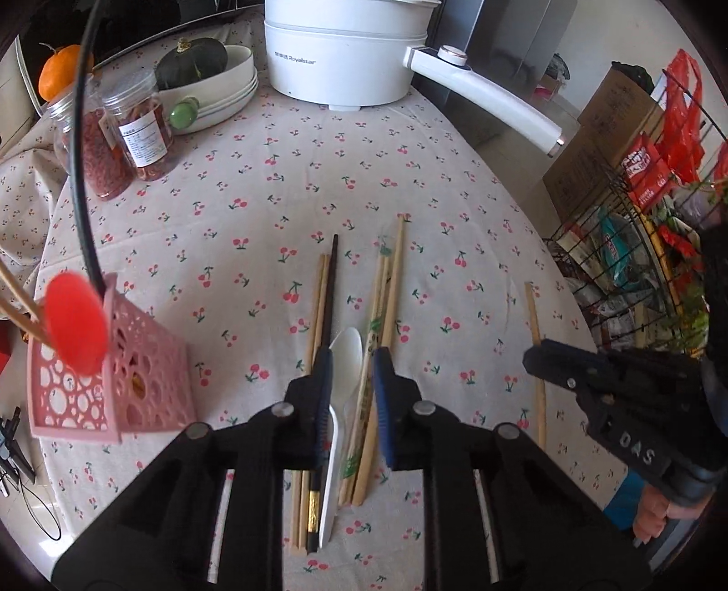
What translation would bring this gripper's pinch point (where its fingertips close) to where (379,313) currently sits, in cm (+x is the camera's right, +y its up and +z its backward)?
(2.1, 1.4, -7.6)

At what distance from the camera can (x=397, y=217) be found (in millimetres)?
253

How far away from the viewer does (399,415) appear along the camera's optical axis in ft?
0.26

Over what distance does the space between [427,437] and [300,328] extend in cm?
14.1

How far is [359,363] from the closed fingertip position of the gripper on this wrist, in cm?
6.1

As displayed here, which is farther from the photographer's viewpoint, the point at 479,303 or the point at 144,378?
the point at 479,303

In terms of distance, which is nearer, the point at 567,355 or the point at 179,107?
the point at 567,355

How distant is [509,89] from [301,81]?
0.69m

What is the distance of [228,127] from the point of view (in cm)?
28.3

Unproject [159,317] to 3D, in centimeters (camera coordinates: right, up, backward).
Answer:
(-15.3, -2.5, -18.4)

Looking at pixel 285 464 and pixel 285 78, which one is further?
pixel 285 78

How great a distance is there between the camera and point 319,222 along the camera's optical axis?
0.789 ft

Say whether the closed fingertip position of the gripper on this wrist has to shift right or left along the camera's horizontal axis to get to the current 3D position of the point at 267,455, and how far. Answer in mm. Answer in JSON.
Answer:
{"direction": "left", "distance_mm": 21}

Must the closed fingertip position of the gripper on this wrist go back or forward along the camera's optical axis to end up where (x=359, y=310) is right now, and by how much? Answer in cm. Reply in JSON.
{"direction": "forward", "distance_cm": 7.9}

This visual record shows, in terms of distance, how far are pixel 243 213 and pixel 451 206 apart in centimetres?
20.4

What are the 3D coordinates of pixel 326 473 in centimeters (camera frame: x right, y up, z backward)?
(-1.7, -12.4, -15.5)

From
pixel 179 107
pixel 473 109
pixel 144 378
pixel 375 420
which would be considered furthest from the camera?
pixel 473 109

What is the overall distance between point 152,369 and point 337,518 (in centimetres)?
15.0

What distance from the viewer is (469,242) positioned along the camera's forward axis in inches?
9.93

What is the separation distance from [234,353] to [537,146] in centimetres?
36.7

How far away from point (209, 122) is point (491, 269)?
35.5cm

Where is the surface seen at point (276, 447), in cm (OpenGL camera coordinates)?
(-2.1, -4.5, -6.6)

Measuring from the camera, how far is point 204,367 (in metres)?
0.17

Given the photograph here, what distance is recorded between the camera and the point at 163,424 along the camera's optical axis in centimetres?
11.3

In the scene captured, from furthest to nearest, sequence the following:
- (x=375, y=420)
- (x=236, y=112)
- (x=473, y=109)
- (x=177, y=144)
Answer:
(x=473, y=109) → (x=236, y=112) → (x=177, y=144) → (x=375, y=420)

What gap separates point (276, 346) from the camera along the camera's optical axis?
0.622 ft

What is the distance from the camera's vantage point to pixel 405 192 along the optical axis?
0.884ft
